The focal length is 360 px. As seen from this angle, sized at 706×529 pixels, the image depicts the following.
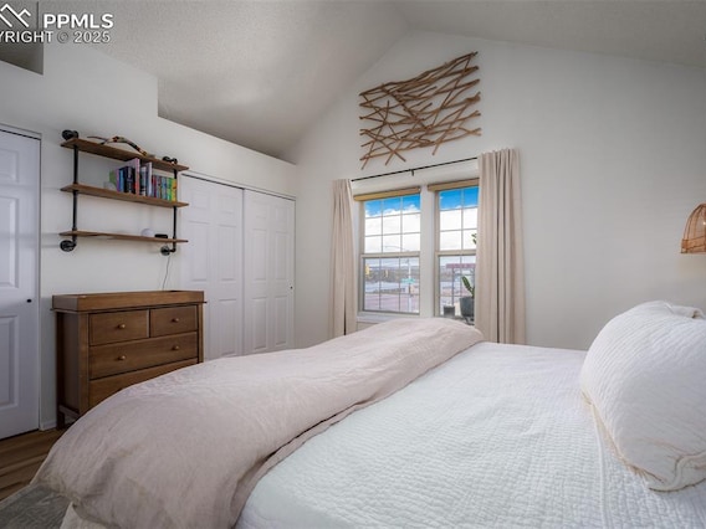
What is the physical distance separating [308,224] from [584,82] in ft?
9.82

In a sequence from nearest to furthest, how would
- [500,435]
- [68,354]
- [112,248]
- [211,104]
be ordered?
[500,435] → [68,354] → [112,248] → [211,104]

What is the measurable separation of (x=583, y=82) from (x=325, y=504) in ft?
11.1

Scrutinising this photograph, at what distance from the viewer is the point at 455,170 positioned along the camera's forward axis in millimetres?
3415

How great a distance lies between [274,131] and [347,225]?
4.76ft

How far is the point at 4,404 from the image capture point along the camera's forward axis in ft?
7.70

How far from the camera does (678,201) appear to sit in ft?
8.05

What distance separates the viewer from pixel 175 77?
125 inches

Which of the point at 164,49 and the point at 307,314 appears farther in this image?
the point at 307,314

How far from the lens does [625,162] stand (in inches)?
104

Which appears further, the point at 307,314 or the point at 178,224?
the point at 307,314

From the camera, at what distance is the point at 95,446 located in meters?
0.83

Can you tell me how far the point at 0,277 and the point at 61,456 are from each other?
7.27 feet

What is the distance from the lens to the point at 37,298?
98.0 inches

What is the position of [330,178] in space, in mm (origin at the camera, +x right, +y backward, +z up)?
(-270, -4260, 1019)

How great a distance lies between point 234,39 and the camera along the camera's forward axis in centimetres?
308

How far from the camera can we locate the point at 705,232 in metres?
2.08

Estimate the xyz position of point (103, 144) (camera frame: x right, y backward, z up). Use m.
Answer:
(-1.81, -2.64, 0.87)

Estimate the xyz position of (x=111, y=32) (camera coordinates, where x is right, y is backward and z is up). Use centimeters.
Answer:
(-177, -266, 170)

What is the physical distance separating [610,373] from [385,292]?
3227 millimetres

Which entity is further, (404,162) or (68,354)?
(404,162)

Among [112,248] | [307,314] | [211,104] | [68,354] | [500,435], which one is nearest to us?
[500,435]

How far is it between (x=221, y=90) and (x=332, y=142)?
1.30m
